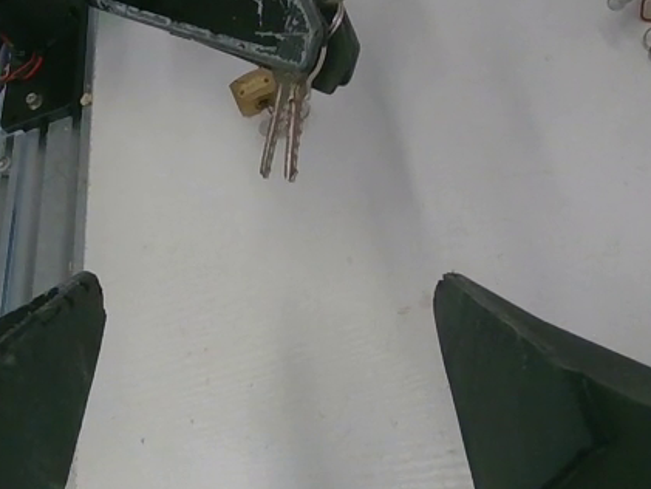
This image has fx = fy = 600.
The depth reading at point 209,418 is 31.1 cm.
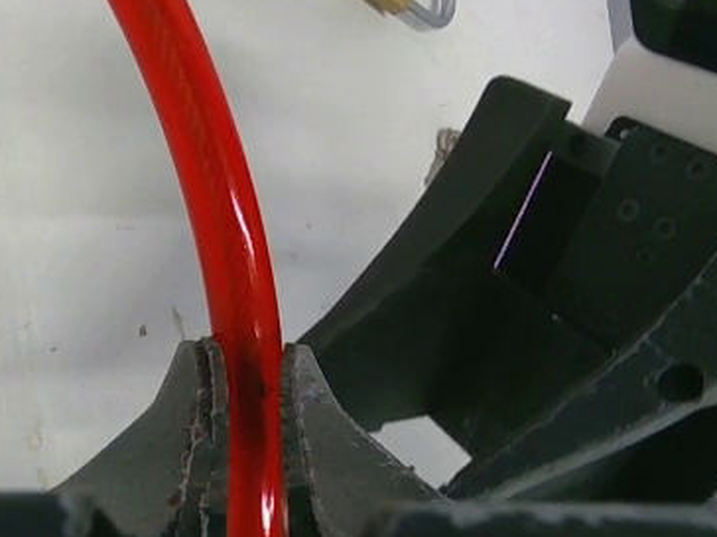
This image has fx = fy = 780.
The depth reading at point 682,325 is 16.2 cm.
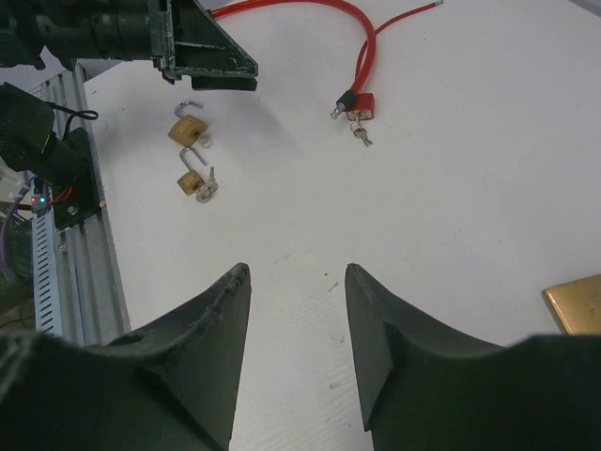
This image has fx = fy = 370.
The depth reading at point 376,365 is 9.1 cm.
